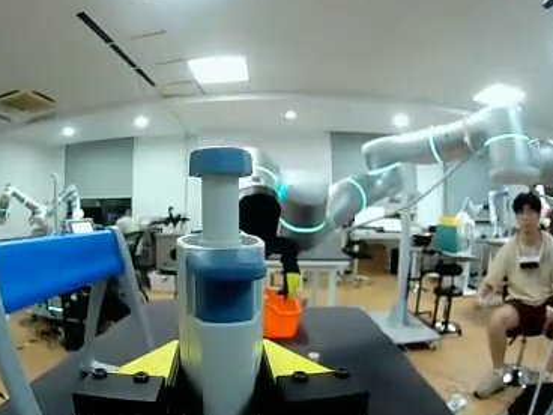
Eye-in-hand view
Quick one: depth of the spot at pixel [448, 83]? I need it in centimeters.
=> around 343.1 cm
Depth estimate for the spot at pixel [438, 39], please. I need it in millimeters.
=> around 2454 mm
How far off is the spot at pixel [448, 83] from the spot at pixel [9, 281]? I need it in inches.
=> around 172.7 in
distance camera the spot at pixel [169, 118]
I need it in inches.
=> around 184.0 in
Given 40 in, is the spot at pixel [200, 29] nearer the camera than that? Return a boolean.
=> false
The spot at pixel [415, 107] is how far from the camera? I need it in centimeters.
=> around 421.6 cm
